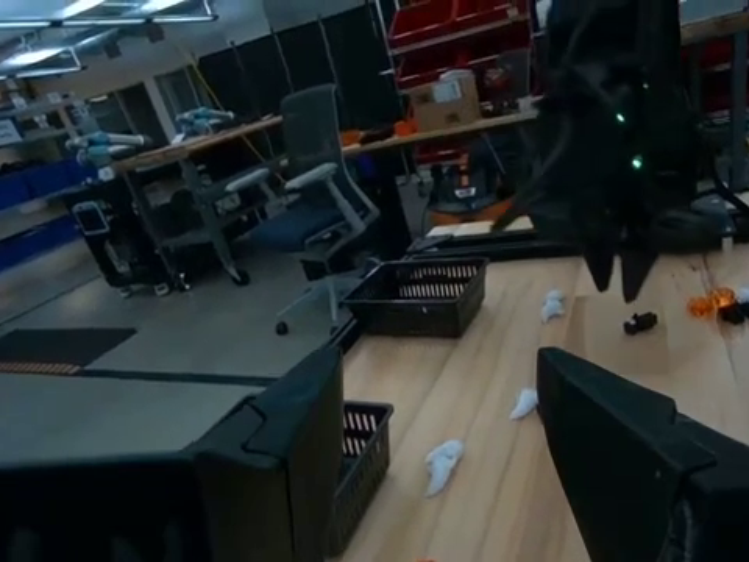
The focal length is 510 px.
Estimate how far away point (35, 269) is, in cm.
504.8
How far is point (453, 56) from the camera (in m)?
3.42
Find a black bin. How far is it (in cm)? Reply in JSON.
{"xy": [423, 309], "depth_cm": 55.7}
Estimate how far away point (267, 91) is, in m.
4.83
